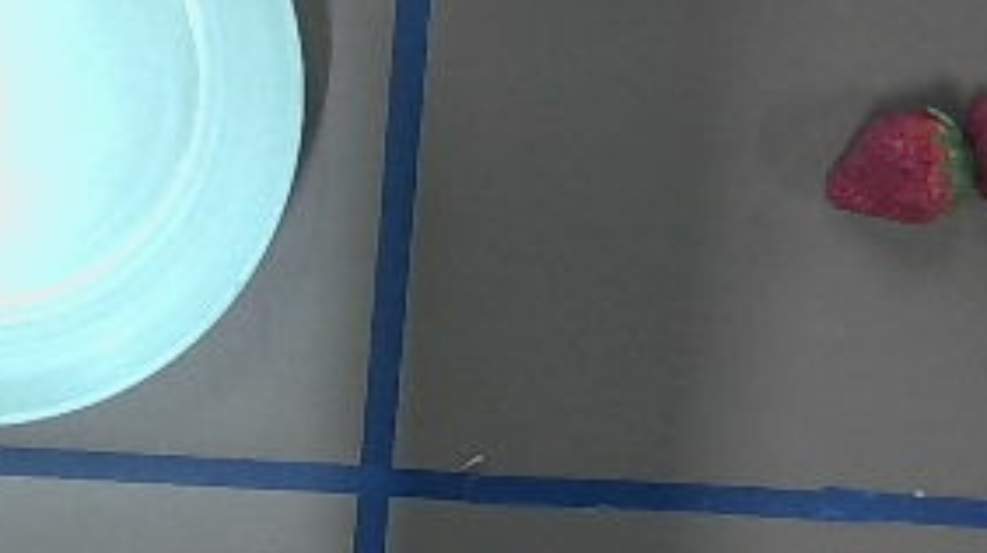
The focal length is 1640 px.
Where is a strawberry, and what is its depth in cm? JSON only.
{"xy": [901, 173], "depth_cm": 45.0}
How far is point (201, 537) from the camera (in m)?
0.516
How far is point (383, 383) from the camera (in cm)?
49.9
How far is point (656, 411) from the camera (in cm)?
50.0
